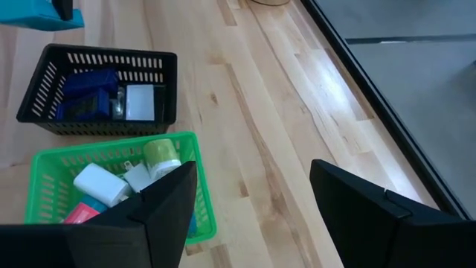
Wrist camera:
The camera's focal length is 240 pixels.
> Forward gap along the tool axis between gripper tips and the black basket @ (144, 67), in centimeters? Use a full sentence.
Only counting the approach direction, the black basket @ (144, 67) is forward of the fingertip plane by 24.9 centimeters.
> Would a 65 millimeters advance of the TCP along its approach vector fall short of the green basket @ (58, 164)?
yes
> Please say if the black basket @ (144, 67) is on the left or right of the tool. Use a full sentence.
Relative to the end effector, the black basket @ (144, 67) falls on the left.
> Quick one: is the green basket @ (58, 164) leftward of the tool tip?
yes
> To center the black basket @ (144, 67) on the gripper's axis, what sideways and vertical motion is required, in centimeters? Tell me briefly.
You'd move 13.9 centimeters left and 2.3 centimeters up.
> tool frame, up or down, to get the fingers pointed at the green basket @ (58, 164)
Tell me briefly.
The gripper should go down.
